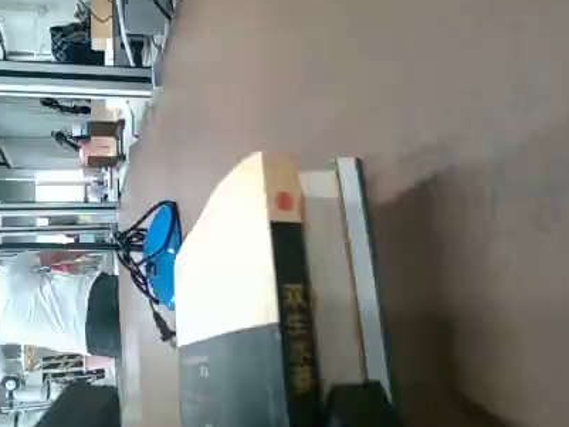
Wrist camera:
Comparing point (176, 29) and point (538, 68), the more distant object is point (176, 29).
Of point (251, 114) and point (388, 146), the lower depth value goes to point (388, 146).
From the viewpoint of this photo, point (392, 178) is 7.8 inches away.
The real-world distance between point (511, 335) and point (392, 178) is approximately 2.9 inches.
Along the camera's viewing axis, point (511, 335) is 5.6 inches out.
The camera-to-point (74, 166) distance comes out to 214.3 inches.
